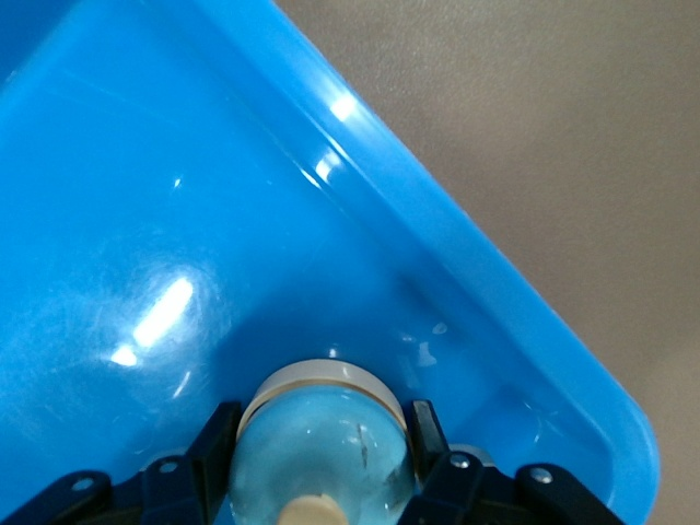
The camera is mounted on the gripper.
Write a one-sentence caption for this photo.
A black gripper is around a light-blue dome with a cream rim, above a shiny blue tray.
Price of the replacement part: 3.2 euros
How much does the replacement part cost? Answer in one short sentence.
The replacement part costs 3.2 euros.
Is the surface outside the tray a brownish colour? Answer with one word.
Yes
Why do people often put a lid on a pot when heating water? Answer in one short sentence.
A lid keeps heat in, so the water boils sooner.
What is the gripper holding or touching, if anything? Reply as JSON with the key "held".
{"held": "light-blue dome-shaped object with a cream rim"}
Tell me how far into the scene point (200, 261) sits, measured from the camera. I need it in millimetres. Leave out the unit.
146
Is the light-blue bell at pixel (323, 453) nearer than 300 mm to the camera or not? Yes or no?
yes
